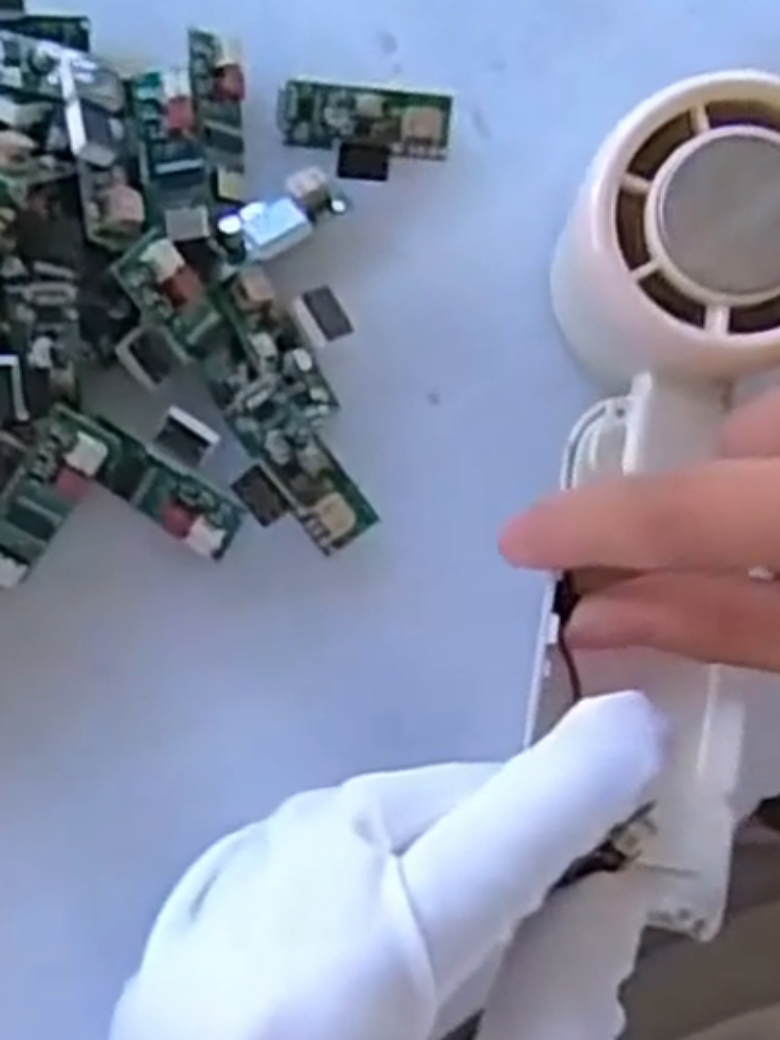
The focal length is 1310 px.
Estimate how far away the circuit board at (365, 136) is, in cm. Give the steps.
Endpoints: (277, 123), (449, 140)
True span ~ 3.8 cm
Span in the image = sqrt((449 - 277)**2 + (140 - 123)**2) = 173 px
Depth = focal length * true span / span in the image = 1310 * 3.8 / 173 = 28.8 cm
